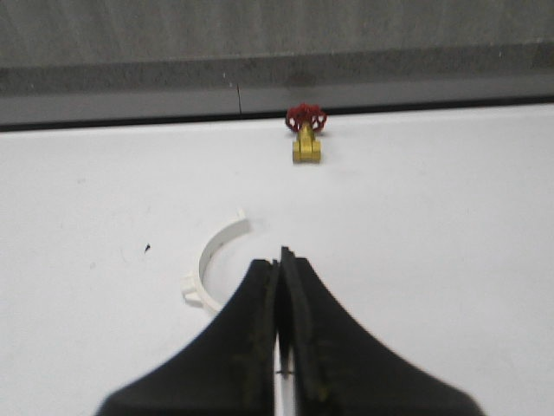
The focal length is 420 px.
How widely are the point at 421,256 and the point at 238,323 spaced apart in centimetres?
33.7

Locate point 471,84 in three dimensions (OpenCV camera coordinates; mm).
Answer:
(250, -135, 553)

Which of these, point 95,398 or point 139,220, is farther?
point 139,220

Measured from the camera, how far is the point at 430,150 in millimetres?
509

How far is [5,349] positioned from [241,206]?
238 mm

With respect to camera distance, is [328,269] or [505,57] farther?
[505,57]

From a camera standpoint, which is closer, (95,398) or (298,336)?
(298,336)

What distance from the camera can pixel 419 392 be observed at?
2.43 inches

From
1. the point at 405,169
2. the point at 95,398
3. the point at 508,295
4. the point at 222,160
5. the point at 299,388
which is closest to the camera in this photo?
the point at 299,388

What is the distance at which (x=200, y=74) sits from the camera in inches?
21.48

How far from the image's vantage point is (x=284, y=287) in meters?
0.115

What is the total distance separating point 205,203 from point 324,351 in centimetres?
39.9

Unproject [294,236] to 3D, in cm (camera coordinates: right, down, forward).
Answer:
(1.7, 4.7, 41.9)

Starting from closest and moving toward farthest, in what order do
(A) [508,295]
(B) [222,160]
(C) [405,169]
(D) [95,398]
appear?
1. (D) [95,398]
2. (A) [508,295]
3. (C) [405,169]
4. (B) [222,160]

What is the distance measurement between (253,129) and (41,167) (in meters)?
0.266

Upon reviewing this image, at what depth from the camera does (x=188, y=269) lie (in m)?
0.396

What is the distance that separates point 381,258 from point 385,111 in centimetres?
26.5

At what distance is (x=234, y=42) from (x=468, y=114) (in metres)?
0.320

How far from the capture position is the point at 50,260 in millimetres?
411

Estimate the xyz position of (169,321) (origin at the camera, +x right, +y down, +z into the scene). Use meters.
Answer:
(-0.090, 0.110, 0.354)

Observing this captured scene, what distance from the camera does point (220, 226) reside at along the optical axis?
0.412 metres

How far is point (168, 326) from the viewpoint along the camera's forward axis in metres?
0.351

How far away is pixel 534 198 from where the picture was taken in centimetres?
43.7
